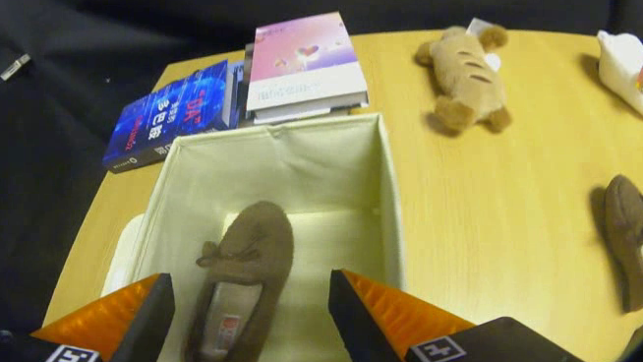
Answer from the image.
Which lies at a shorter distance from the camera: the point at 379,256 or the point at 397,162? the point at 379,256
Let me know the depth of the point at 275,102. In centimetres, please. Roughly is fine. ~40 cm
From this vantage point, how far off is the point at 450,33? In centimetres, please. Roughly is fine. ~49 cm
